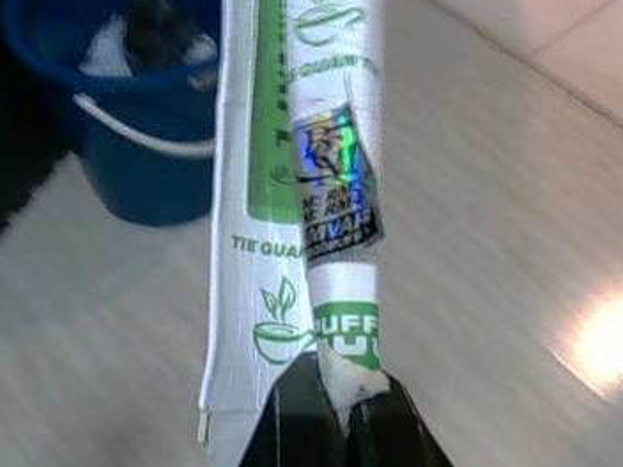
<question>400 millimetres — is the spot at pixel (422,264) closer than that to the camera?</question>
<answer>no</answer>
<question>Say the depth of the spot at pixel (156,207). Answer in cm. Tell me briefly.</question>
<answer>The z-distance from the camera to the spot at pixel (156,207) is 89.9 centimetres.</answer>
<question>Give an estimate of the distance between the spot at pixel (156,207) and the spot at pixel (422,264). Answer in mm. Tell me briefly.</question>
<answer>The spot at pixel (156,207) and the spot at pixel (422,264) are 340 millimetres apart.</answer>
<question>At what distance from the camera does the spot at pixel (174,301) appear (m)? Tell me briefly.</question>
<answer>From where the picture was taken, the spot at pixel (174,301) is about 0.884 metres away.</answer>
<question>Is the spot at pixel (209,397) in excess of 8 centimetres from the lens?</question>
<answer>yes</answer>
